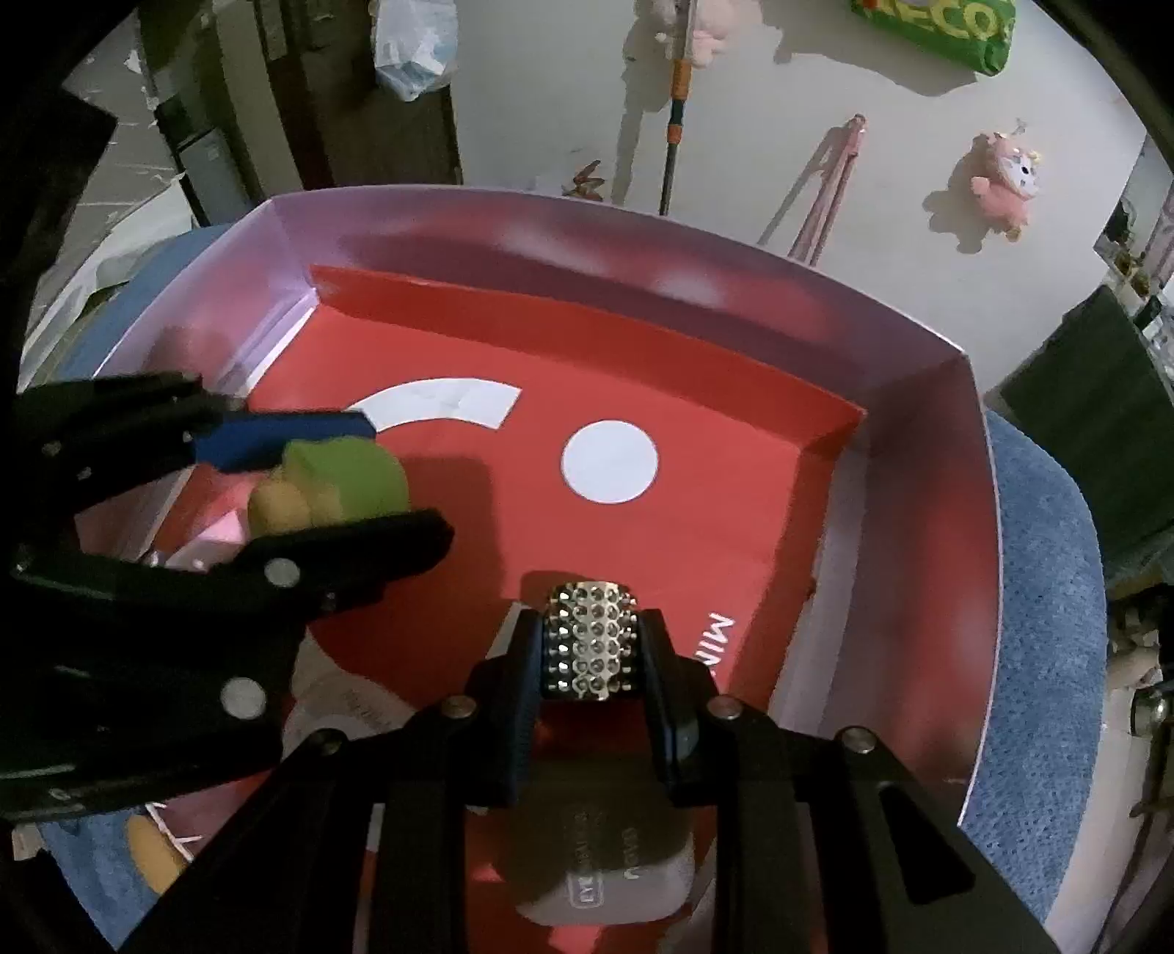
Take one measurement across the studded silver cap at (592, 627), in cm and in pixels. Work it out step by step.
Physical size ≈ 3.0 cm
Edge pixels: (591, 700), (594, 580)
Size in the image = √((594 − 591)² + (700 − 580)²) = 120 px
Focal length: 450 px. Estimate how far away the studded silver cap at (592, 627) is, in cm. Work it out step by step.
Depth = focal length × physical size / size in the image = 450 × 3.0 / 120 = 11.2 cm
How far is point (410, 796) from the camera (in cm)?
5.4
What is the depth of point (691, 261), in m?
0.123
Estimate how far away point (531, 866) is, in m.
0.085
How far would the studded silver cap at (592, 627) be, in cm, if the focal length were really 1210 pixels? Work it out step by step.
Depth = focal length × physical size / size in the image = 1210 × 3.0 / 120 = 30.2 cm
